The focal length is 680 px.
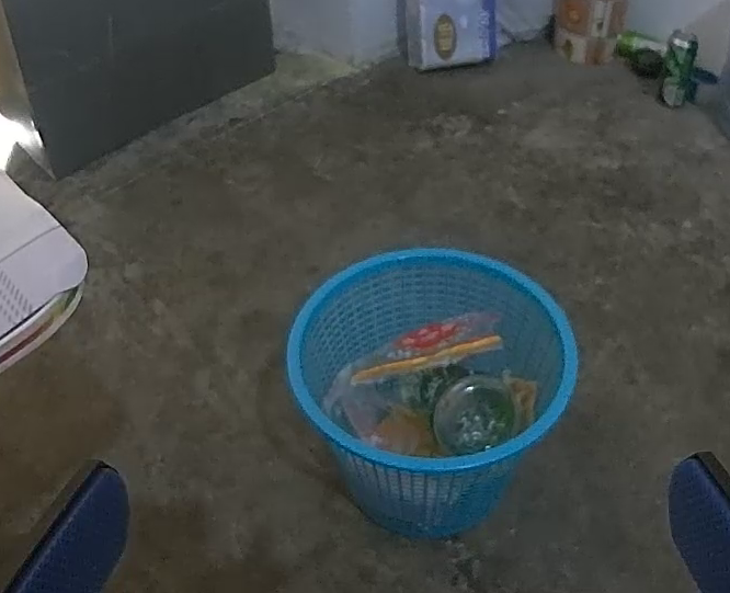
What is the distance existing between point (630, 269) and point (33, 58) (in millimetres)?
1037

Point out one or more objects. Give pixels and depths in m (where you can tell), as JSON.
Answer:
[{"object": "grey cabinet", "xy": [136, 32], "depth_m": 1.134}, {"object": "blue mesh waste basket", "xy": [433, 394]}]

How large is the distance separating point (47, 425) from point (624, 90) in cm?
127.8

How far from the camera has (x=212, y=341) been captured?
877 millimetres

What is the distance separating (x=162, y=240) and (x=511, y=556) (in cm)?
69.5

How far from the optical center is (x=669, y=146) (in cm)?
119.8

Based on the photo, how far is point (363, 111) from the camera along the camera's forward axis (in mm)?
1293

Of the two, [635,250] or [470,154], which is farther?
[470,154]

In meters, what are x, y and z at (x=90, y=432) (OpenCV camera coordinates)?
(-0.338, 0.166, 0.774)

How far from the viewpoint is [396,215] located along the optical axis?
1.05 meters

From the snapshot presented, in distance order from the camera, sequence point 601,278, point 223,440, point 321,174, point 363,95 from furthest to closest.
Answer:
point 363,95 > point 321,174 > point 601,278 > point 223,440

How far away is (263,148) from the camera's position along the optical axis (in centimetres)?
120.7

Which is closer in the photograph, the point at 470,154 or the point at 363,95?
the point at 470,154

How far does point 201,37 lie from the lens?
1.24 m

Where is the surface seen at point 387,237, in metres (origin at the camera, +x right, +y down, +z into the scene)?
(0.034, -0.089, 1.016)

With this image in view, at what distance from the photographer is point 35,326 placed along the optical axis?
0.862ft

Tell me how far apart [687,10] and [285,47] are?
37.11 inches

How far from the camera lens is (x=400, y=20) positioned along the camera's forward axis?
4.710 feet
